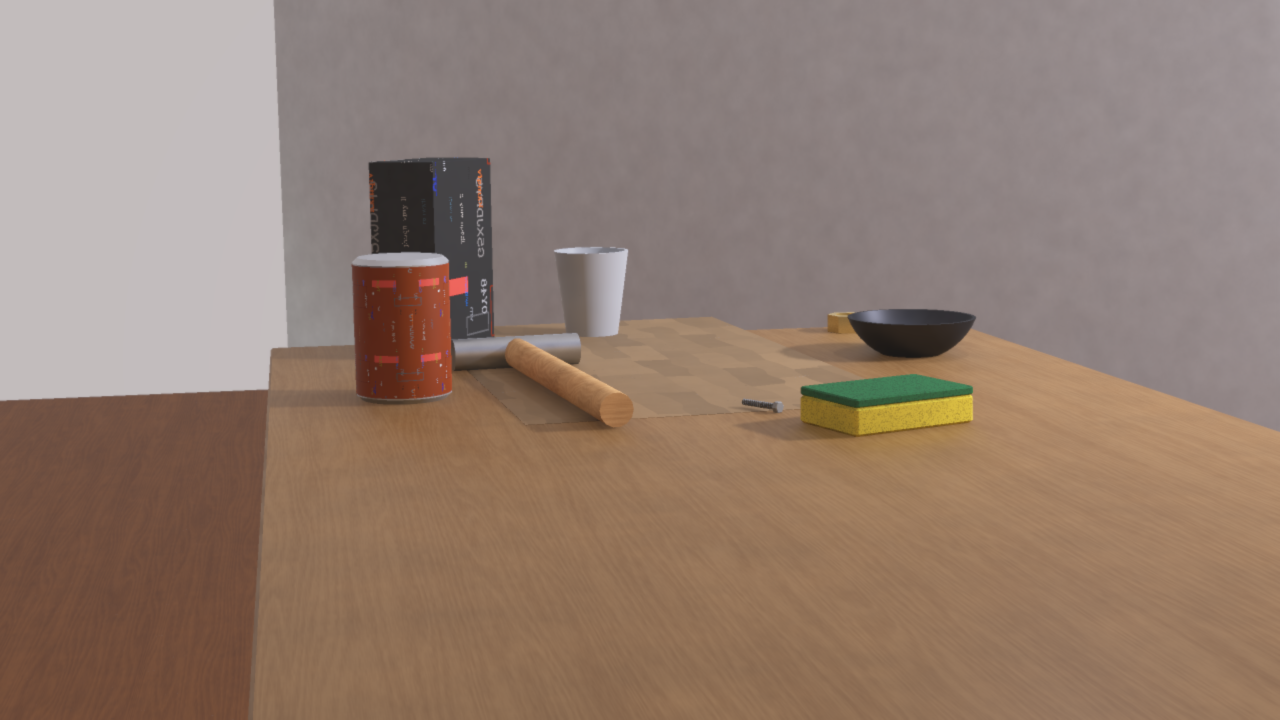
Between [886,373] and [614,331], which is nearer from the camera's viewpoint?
[886,373]

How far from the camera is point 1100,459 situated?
1.106 meters

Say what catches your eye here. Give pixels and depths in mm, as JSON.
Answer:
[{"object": "cup", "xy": [591, 288], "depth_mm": 1678}, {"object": "can", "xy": [402, 328], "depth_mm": 1319}]

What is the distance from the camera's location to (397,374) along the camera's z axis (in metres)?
1.324

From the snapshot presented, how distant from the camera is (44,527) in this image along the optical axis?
157.60 inches

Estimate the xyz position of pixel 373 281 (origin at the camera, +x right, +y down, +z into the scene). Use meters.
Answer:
(-0.201, -0.059, 1.317)

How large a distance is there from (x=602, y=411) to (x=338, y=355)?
447 mm

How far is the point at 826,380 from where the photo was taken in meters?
1.420

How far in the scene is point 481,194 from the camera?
1.609 metres

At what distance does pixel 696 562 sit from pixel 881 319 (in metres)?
0.769

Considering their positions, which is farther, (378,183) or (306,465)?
(378,183)

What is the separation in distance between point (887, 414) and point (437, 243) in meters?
0.510

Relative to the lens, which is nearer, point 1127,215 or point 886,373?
point 886,373

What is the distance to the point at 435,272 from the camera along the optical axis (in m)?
1.327

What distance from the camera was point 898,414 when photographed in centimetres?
119.9

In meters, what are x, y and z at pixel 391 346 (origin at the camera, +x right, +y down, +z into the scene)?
(-0.188, -0.010, 1.321)

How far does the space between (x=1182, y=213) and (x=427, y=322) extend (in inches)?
110.17

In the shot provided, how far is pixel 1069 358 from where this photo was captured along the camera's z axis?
13.183 feet
